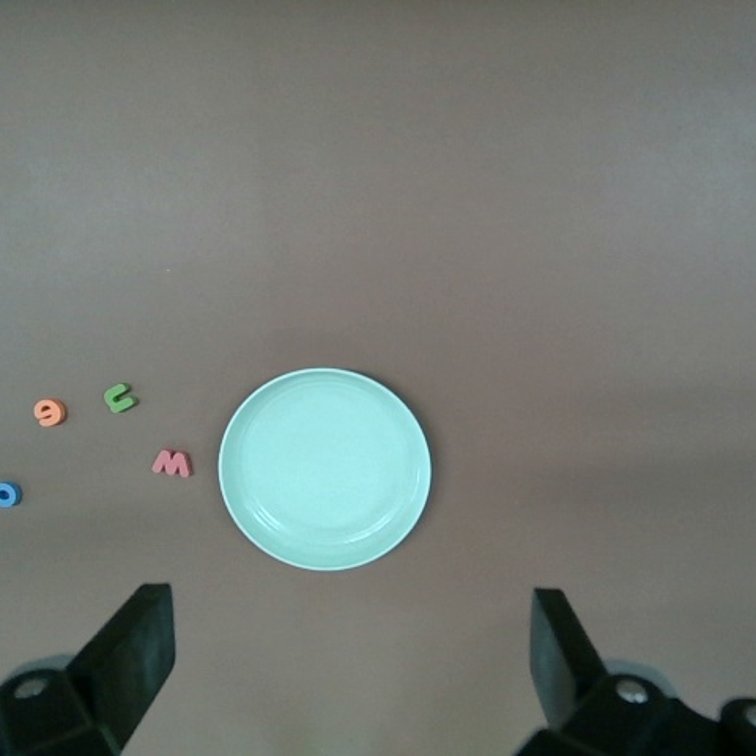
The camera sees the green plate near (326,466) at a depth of 59 centimetres.
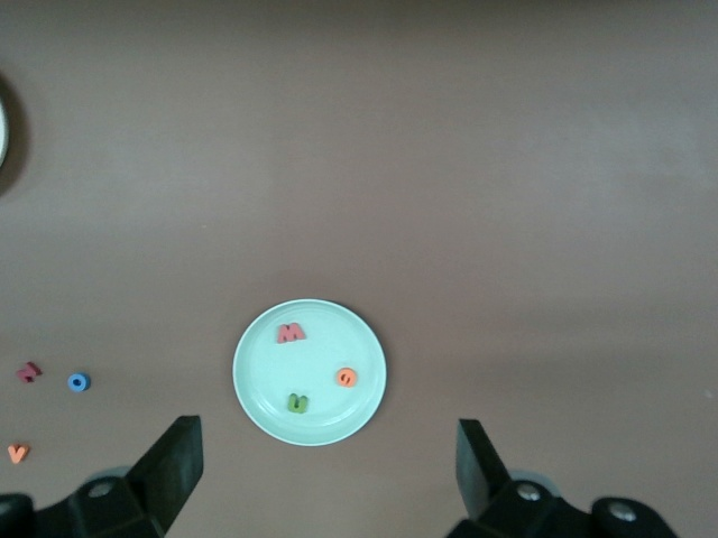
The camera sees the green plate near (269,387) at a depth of 58 centimetres.
